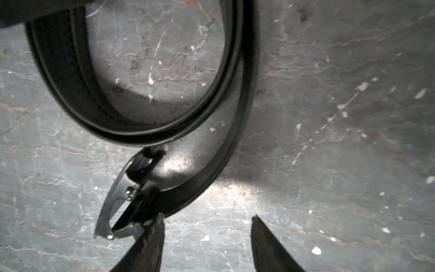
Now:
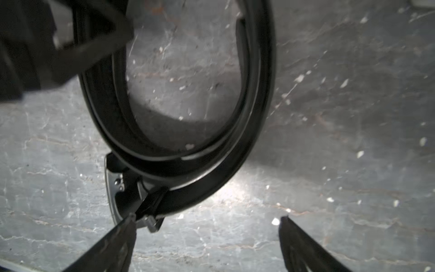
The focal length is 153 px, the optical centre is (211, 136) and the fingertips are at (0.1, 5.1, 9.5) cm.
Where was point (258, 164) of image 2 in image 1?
[301, 185]
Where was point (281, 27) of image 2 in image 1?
[344, 22]
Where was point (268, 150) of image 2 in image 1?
[315, 170]
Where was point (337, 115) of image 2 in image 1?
[406, 132]
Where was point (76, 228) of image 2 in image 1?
[90, 243]
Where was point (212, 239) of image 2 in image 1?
[240, 264]
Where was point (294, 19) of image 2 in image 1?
[363, 12]
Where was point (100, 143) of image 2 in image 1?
[118, 154]
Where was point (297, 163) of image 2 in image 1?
[349, 186]
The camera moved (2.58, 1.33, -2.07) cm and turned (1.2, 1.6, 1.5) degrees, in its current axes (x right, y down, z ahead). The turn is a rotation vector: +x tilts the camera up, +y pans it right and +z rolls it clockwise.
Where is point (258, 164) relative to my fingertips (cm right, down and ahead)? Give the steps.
Match in image 1: (301, 185)
Lens distortion: small
With the camera's turn undone = (301, 185) rotated by (-1.2, -1.6, -1.5) degrees = (297, 185)
Shift in x = 297 − 258 = 39 px
Pixels from centre = 297 − 211 = 86 px
Depth = (focal length × move right − pixels from centre × move ahead) / shift = (153 × 2.58 − 86 × (-2.07)) / 39 = (394.74 − (-178.02)) / 39 = 572.76 / 39 = 14.7 cm
Right of the camera ≈ 4.6 cm
Down from the camera ≈ 2.5 cm
Offset = (right, down, depth) − fingertips = (4.6, 2.5, 14.7) − (0.1, 5.1, 9.5) = (4.5, -2.6, 5.2) cm
Between the fingers? no
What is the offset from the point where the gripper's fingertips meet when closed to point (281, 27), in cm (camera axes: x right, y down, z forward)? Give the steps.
Match in image 1: (344, 22)
Lens distortion: small
With the camera's turn undone = (344, 22) rotated by (-1.2, -1.6, -1.5) degrees = (332, 26)
Shift in x = 332 − 281 = 51 px
Pixels from centre = 332 − 211 = 121 px
Depth = (focal length × move right − pixels from centre × move ahead) / shift = (153 × 2.58 − 121 × (-2.07)) / 51 = (394.74 − (-250.47)) / 51 = 645.21 / 51 = 12.7 cm
Right of the camera ≈ 5.8 cm
Down from the camera ≈ -8.5 cm
Offset = (right, down, depth) − fingertips = (5.8, -8.5, 12.7) − (0.1, 5.1, 9.5) = (5.7, -13.6, 3.2) cm
Between the fingers? no
